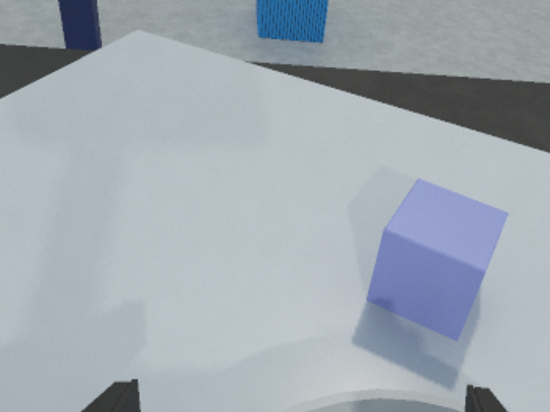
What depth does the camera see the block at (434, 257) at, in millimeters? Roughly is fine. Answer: 200
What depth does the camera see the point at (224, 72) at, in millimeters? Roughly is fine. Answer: 375
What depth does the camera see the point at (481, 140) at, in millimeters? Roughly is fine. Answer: 336
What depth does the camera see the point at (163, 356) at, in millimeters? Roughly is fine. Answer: 207
